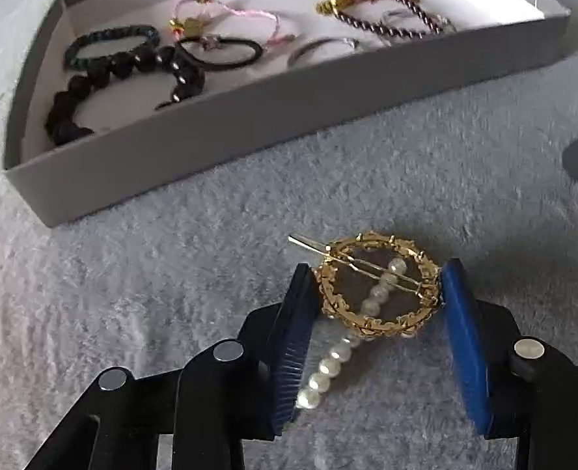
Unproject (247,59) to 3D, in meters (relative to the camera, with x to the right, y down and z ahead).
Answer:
(-0.024, -0.085, 0.186)

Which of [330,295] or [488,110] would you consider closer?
[330,295]

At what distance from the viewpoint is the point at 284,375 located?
0.276ft

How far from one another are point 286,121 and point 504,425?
0.131 meters

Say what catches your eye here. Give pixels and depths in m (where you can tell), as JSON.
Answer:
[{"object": "grey tray", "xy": [316, 101], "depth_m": 0.151}, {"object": "pearl strand", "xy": [339, 355]}, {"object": "gold ring-shaped hair clip", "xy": [378, 291]}]

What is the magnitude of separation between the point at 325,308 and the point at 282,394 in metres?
0.042

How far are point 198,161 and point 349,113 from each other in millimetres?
67

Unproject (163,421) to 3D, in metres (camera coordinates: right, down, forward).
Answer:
(-0.028, 0.039, 0.075)

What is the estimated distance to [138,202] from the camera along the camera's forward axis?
155 mm

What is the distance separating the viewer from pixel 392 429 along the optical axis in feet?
0.337

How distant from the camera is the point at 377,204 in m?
0.145

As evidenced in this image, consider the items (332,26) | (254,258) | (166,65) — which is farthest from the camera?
(332,26)

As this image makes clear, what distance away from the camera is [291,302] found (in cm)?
10.4

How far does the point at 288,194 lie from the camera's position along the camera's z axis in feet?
0.498

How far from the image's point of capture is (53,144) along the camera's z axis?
170 mm

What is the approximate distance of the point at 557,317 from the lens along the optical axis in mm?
111

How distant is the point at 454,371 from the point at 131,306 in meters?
0.107

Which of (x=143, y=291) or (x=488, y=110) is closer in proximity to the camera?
(x=143, y=291)
